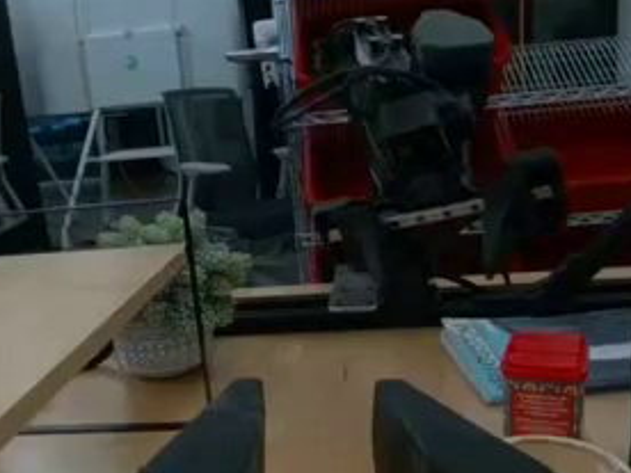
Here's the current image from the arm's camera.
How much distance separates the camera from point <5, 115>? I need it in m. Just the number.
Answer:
4.238
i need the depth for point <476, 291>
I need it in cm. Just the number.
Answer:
78.2
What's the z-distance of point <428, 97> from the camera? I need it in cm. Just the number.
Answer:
55.2
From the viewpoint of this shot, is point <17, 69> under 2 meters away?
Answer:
Nope
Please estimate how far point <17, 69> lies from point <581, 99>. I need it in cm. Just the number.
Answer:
337.7
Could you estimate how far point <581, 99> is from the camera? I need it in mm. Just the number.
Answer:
2166
